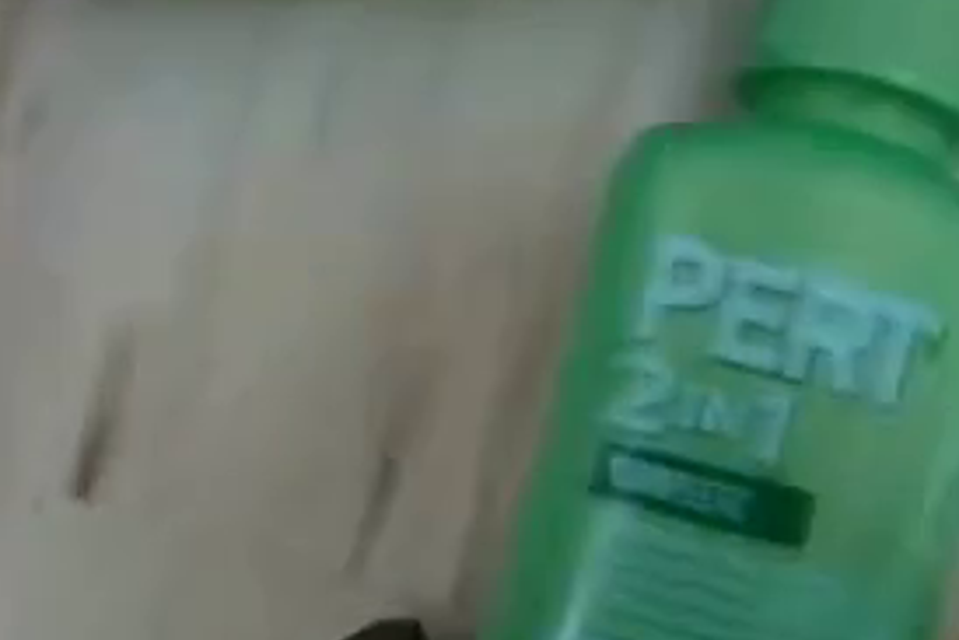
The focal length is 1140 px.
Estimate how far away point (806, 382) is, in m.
0.081
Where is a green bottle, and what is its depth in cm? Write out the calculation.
Position in the image: (733, 543)
Edge pixels: (542, 445), (958, 567)
Span in the image = √((958 - 542)² + (567 - 445)²) = 434 px
Real span ≈ 3.3 cm
Depth = focal length × real span / span in the image = 1140 × 3.3 / 434 = 8.7 cm
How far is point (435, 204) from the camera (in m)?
0.104
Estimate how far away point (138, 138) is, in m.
0.102
